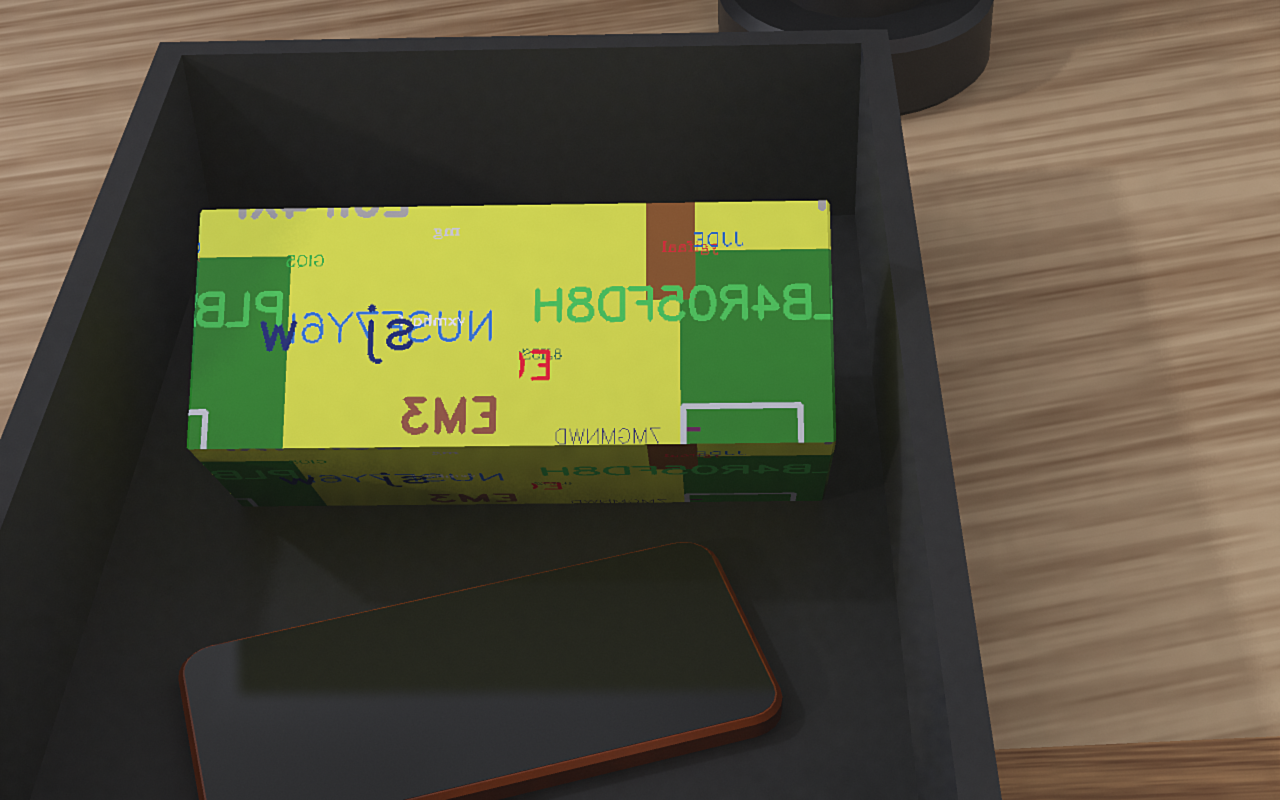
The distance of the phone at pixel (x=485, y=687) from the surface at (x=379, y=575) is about 7 cm.
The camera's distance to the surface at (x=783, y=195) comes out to 79 cm.
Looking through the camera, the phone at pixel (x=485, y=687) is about 59 cm away.
